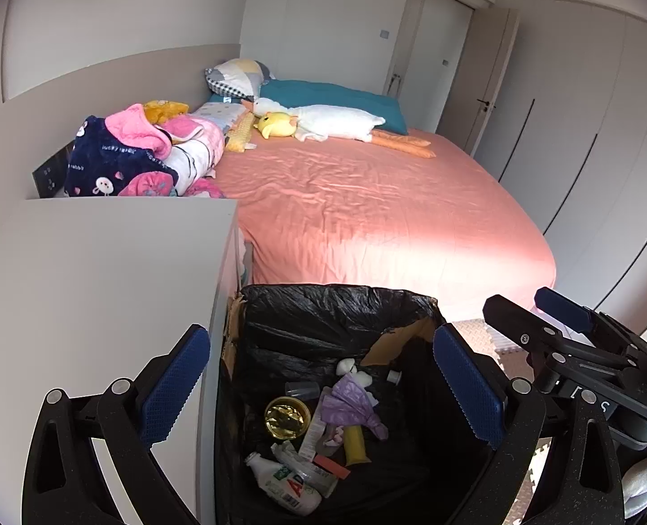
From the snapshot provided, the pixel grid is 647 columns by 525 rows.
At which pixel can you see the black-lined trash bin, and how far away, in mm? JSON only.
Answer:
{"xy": [340, 305], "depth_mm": 422}

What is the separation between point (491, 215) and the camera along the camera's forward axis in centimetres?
112.5

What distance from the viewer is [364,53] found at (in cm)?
220.4

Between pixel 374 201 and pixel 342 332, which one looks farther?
pixel 374 201

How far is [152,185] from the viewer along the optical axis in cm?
43.1

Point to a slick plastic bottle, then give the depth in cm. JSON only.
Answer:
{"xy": [284, 480], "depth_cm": 33.6}

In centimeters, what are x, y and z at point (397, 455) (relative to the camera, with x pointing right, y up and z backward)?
(13.2, -34.7, -39.6)

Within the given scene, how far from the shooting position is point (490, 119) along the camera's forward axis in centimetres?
210.4

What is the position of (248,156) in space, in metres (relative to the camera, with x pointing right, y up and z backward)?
(-0.326, 0.456, -1.104)

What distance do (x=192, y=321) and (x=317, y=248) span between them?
2.012 feet

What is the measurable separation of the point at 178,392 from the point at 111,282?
24.5cm

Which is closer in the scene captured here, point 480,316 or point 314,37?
point 480,316

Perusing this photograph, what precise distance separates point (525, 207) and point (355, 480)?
2.34m

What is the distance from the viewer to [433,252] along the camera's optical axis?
35.55 inches

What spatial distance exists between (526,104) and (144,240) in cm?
275.6

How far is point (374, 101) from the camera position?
161.3cm

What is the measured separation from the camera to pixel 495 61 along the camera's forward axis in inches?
66.93

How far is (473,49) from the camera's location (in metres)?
1.97

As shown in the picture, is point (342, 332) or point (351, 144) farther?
point (351, 144)
